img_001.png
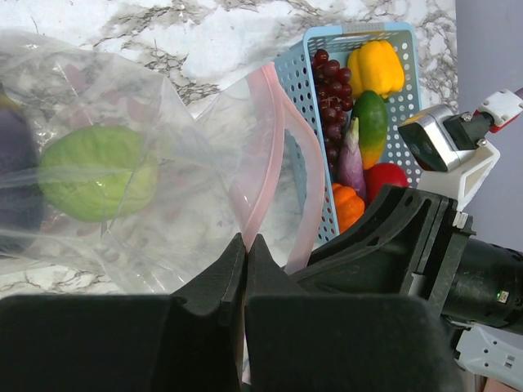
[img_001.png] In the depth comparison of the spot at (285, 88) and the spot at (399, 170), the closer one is the spot at (285, 88).
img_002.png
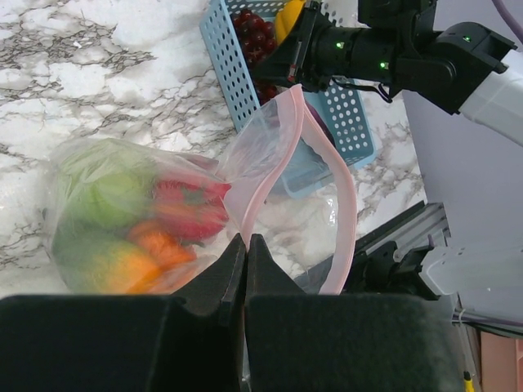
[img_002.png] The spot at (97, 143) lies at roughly 36.8 cm from the camera.
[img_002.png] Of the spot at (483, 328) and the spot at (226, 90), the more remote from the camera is the spot at (483, 328).
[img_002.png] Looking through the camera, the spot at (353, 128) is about 55.7 cm away.
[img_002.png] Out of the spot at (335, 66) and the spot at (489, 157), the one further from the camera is the spot at (489, 157).
